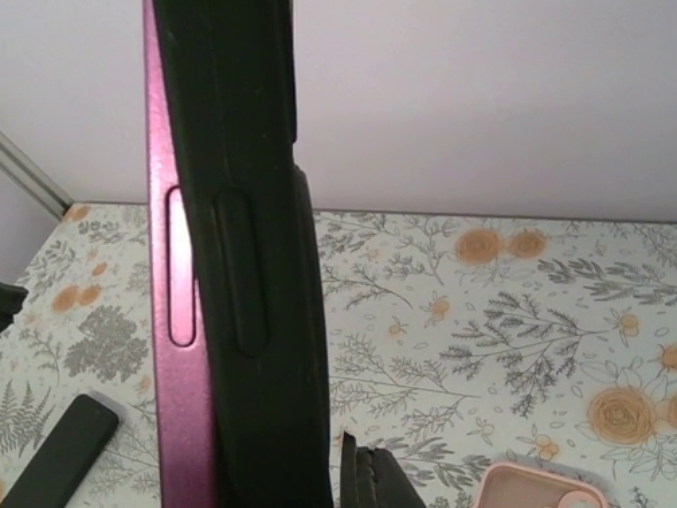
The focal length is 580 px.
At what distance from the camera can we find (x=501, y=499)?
0.37 meters

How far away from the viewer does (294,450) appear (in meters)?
0.06

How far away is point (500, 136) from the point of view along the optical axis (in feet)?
1.46

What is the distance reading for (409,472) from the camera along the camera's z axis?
0.40m

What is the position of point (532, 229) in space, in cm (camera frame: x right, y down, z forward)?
(16.2, -2.0, 49.2)

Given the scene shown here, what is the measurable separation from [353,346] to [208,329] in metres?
0.43

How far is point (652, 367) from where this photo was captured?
0.39m

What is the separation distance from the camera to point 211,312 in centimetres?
6.0

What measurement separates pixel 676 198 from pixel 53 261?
2.319 ft

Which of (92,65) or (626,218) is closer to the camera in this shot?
(626,218)

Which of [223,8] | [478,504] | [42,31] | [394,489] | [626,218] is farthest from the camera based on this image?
[42,31]

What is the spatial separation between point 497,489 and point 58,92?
0.58 metres

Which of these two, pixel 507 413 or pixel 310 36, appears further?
pixel 310 36

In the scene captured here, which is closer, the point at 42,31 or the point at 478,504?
the point at 478,504

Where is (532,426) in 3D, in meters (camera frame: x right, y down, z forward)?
(0.131, 0.118, 0.391)

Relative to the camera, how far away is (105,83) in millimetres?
577

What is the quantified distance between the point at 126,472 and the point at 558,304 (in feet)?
1.28

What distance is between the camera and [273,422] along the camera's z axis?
0.06 m

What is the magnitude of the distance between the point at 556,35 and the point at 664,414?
9.67 inches

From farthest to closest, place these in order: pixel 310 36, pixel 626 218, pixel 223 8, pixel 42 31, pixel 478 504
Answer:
pixel 42 31 > pixel 626 218 > pixel 310 36 > pixel 478 504 > pixel 223 8

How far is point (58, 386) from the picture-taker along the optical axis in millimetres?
598

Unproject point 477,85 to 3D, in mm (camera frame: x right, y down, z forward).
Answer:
(97, -118, 414)

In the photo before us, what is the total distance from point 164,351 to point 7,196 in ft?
2.83
